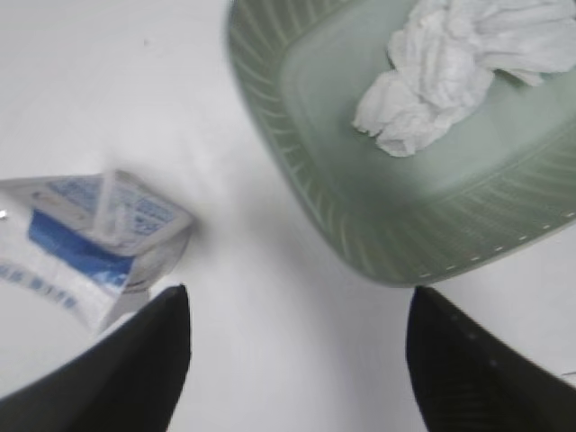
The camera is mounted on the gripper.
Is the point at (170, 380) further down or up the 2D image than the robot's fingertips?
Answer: down
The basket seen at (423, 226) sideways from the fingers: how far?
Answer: right 0.071 metres
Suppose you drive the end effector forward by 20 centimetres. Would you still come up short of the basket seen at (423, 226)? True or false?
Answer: false
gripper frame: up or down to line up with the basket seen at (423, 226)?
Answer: down
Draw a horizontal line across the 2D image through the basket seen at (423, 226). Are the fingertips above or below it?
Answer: below
